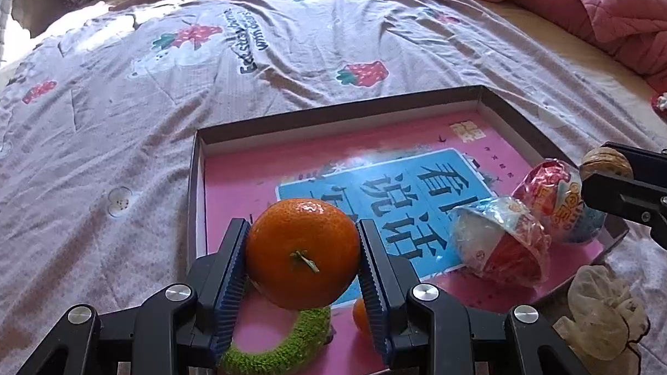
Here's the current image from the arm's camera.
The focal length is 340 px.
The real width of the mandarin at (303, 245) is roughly four centimetres.
